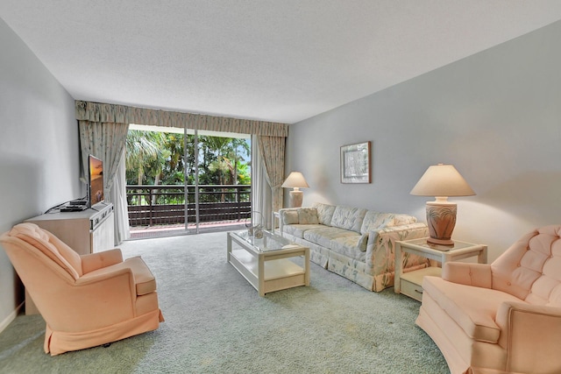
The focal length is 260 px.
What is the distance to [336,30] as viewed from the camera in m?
2.18

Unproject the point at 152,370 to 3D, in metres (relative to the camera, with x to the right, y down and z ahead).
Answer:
(-0.78, 1.12, 1.57)

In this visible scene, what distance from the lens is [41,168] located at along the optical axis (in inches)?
110

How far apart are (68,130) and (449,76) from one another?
511cm

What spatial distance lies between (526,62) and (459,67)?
57 centimetres

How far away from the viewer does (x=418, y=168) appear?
10.6ft

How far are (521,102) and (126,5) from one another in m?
3.37

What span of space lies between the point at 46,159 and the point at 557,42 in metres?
5.06

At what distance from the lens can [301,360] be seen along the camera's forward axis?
1664 millimetres

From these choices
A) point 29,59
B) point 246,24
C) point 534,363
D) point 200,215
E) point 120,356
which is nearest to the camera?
point 534,363

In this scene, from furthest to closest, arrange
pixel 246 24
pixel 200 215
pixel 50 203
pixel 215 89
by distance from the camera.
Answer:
pixel 200 215, pixel 215 89, pixel 50 203, pixel 246 24

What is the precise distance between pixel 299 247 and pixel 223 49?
7.13 feet

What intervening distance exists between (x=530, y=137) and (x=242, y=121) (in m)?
4.49

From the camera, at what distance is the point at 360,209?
3838mm

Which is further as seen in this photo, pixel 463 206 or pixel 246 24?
pixel 463 206

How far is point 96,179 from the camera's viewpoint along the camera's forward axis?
3.36m

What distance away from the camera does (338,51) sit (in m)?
2.54

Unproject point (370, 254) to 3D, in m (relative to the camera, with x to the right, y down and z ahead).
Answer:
(0.93, 0.70, 2.66)

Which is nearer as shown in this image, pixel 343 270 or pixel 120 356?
pixel 120 356

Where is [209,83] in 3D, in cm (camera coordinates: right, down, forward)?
(-95, -138, 343)

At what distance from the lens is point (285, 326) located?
205cm

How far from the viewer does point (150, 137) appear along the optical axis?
6902 millimetres
